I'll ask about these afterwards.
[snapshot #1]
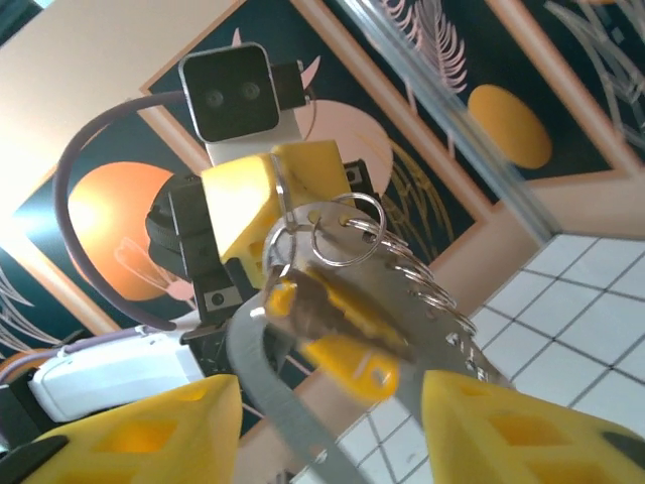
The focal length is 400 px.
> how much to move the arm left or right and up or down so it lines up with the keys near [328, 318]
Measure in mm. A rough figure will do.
That's 0 millimetres left and 2 millimetres up.
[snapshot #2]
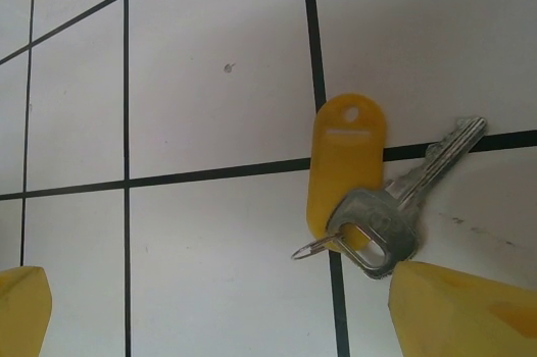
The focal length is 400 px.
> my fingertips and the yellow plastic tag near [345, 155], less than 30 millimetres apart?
no
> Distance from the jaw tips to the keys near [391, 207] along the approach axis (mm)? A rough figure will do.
26 millimetres in the pointing direction.
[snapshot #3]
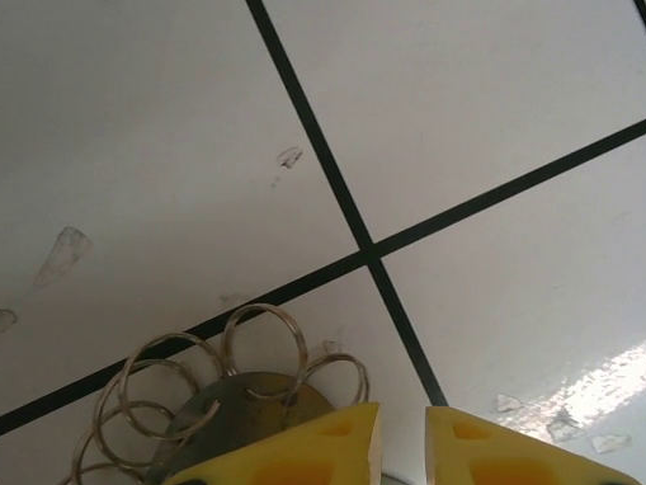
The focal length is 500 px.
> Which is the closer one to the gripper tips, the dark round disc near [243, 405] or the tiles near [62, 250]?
The dark round disc — that one's closer.
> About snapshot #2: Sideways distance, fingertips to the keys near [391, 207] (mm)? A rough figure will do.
50 millimetres right, more or less.
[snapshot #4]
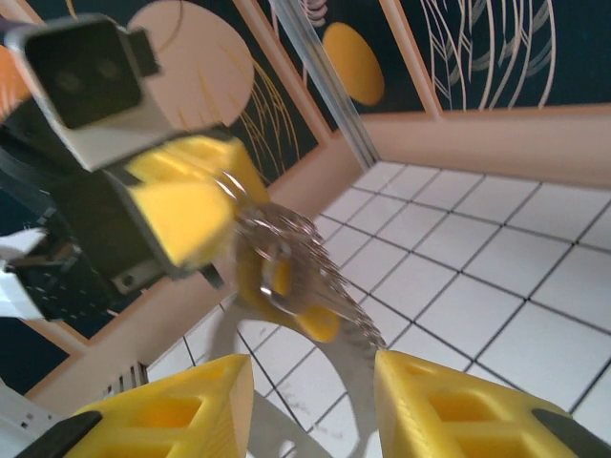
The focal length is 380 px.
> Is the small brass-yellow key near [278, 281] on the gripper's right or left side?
For the small brass-yellow key near [278, 281], it's left.
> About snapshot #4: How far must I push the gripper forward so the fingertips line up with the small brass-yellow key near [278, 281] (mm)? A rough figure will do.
Around 49 millimetres to go.
